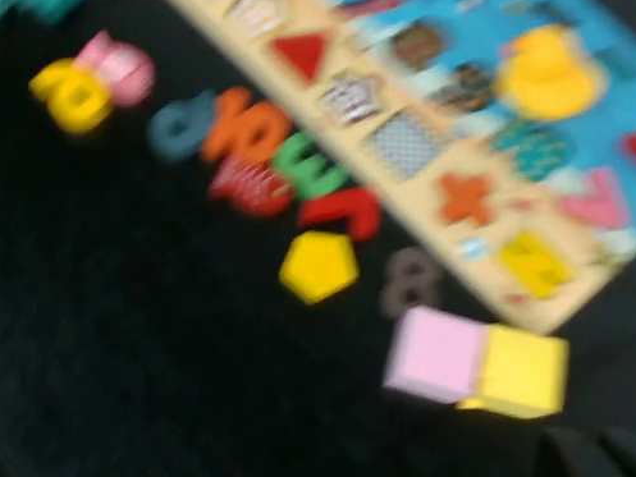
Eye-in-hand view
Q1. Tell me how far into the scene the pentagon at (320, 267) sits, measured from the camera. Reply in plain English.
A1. Looks like 39.9 cm.

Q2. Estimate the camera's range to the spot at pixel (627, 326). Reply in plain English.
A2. Roughly 41.2 cm from the viewpoint.

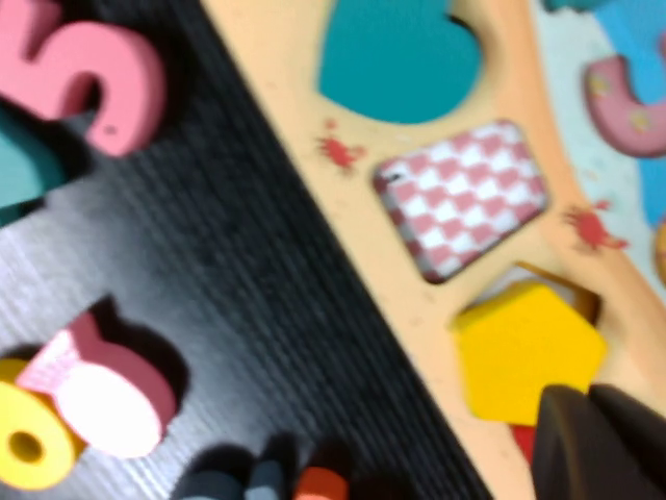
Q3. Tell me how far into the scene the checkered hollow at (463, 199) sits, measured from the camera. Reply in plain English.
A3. Looks like 14.9 cm.

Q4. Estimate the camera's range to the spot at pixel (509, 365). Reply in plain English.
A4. Roughly 15.6 cm from the viewpoint.

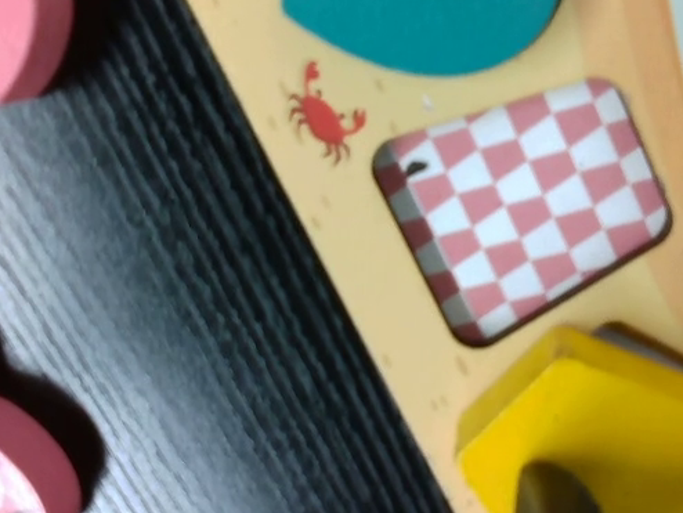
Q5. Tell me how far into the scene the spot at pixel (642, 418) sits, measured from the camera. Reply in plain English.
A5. Looks like 11.2 cm.

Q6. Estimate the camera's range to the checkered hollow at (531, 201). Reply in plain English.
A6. Roughly 11.9 cm from the viewpoint.

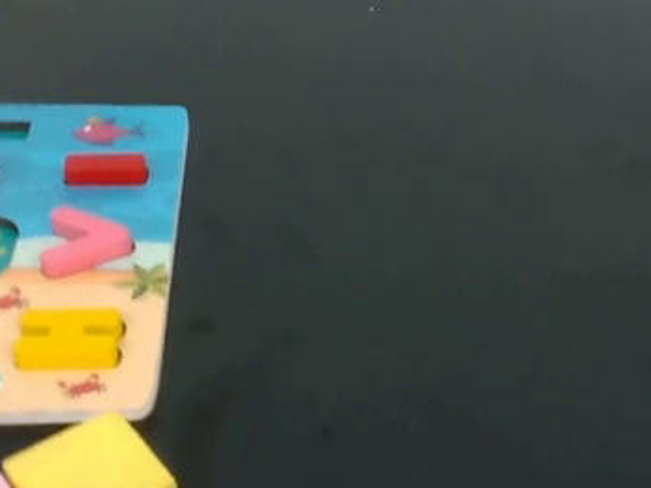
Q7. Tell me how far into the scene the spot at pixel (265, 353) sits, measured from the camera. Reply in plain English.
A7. Looks like 37.2 cm.

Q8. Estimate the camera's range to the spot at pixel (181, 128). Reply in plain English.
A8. Roughly 46.3 cm from the viewpoint.

